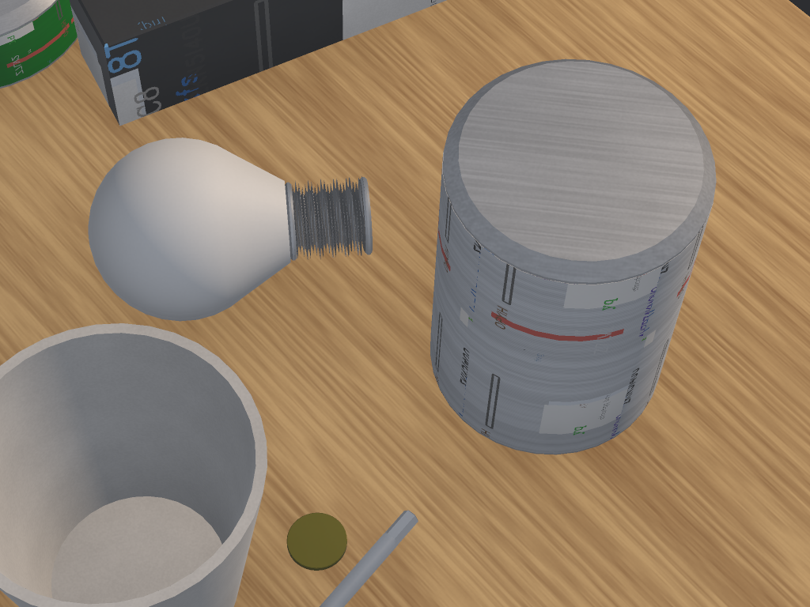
Prompt: Estimate the coin's real width, not how big it looks in the image. Report lengths in millimeters. No need to be exact. Digits only.
Response: 18

Prompt: How wide must the gripper open to fit around the can at (564, 251)? Report lengths in millimeters. No need to be exact. Digits only.
Response: 72

Prompt: How far do you reckon the bulb at (210, 227) is from the coin at (316, 541)? Report lengths in millimeters. No need to be exact. Digits only.
Response: 100

